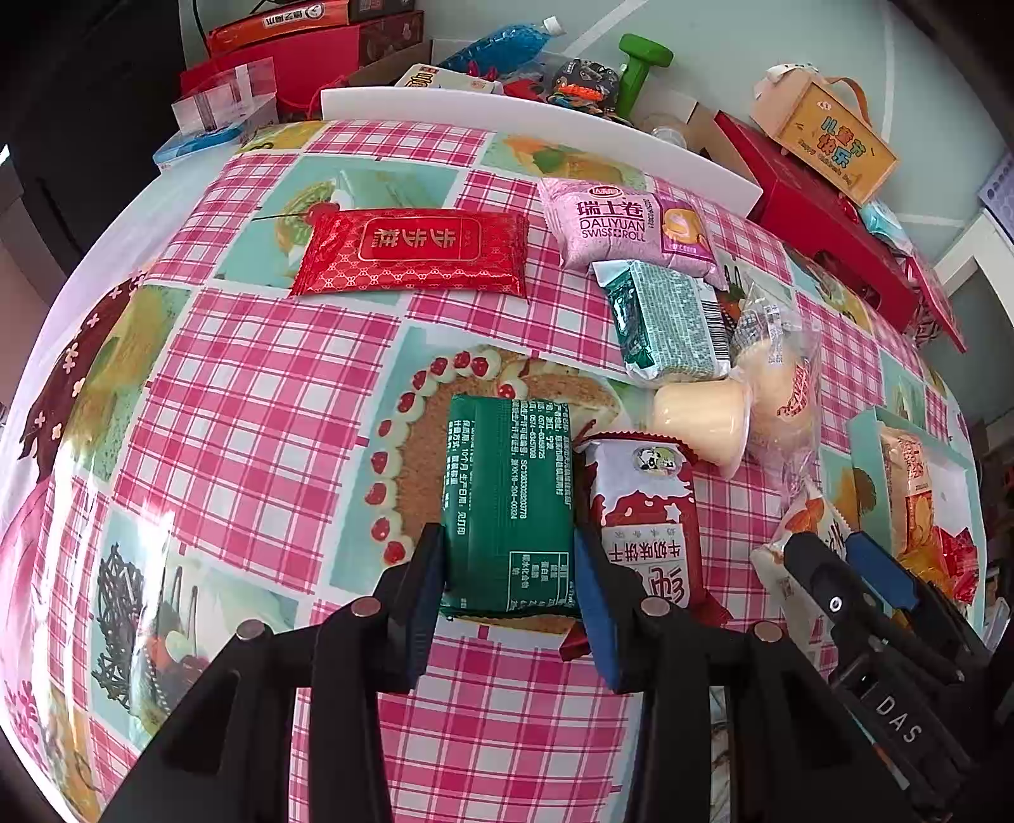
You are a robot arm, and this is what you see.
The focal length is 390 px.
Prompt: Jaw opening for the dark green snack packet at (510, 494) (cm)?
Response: 4.1 centimetres

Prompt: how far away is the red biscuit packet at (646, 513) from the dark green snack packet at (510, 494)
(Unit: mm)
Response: 49 millimetres

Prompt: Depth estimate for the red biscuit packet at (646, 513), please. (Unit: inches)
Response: 5.0 inches

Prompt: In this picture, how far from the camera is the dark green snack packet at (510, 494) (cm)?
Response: 11.7 centimetres

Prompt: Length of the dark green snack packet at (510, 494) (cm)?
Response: 7.1 centimetres

